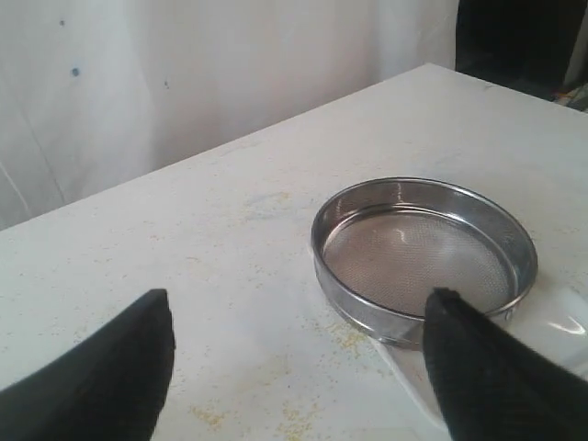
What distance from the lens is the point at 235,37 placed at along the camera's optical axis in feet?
2.35

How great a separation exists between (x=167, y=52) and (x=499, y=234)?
51.6 centimetres

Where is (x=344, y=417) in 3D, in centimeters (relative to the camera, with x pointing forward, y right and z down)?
(35.9, 4.1, 17.1)

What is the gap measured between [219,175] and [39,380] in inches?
23.97

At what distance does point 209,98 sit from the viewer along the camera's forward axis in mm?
745

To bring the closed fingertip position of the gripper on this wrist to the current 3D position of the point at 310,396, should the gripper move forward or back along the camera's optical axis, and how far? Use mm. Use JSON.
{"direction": "forward", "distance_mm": 257}

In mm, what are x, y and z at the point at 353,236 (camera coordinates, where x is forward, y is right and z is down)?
(513, 69, 41)

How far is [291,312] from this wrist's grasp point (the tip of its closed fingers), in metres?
0.34

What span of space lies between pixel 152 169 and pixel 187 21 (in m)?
0.24

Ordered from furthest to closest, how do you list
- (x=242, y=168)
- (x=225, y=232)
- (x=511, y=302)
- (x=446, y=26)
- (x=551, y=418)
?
(x=446, y=26) > (x=242, y=168) > (x=225, y=232) > (x=511, y=302) > (x=551, y=418)

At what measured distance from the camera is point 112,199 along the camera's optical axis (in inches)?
25.35

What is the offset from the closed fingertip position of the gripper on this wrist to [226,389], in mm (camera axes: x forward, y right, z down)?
(267, -58, 128)

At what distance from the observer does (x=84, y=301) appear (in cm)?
48.3

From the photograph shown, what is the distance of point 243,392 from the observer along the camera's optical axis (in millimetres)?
382

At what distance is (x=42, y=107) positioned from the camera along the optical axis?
2.059ft

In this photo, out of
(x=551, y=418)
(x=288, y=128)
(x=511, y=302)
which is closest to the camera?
(x=551, y=418)

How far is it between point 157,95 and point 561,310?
23.43 inches

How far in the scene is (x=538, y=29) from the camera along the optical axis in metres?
1.20

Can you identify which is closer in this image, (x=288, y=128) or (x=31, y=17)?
(x=31, y=17)

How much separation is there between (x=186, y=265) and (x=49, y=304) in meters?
0.14

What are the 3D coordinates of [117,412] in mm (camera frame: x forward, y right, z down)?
(86, -33, 40)

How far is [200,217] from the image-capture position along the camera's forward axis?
59.1cm

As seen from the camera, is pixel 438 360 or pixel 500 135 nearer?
pixel 438 360

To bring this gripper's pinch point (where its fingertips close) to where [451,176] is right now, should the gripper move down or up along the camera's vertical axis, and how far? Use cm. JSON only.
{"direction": "up", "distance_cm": 6.4}

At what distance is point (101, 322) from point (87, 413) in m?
0.42

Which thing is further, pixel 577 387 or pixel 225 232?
pixel 225 232

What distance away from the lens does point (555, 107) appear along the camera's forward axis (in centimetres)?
76.2
